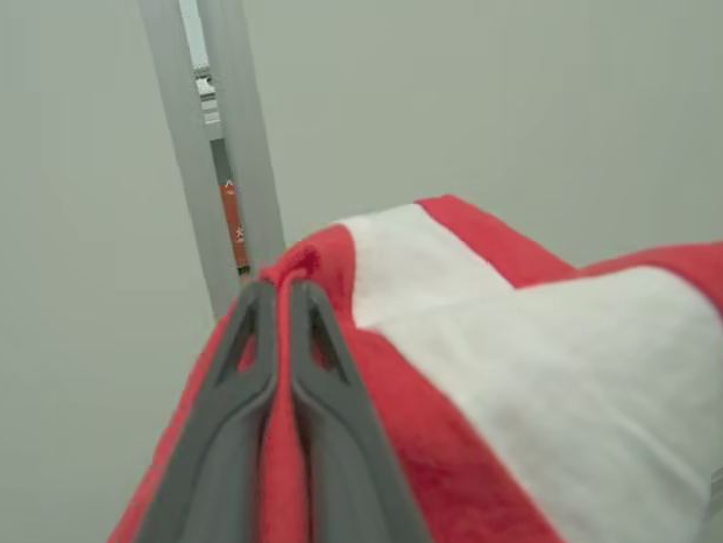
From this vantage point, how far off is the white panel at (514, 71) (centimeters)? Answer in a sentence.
Relative to the camera, the white panel at (514, 71) sits at a depth of 59.2 centimetres.

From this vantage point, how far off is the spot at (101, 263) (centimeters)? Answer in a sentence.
Relative to the camera, the spot at (101, 263) sits at a depth of 44.8 centimetres.

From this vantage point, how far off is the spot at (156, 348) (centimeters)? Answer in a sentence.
Relative to the camera, the spot at (156, 348) sits at a depth of 48.4 centimetres.

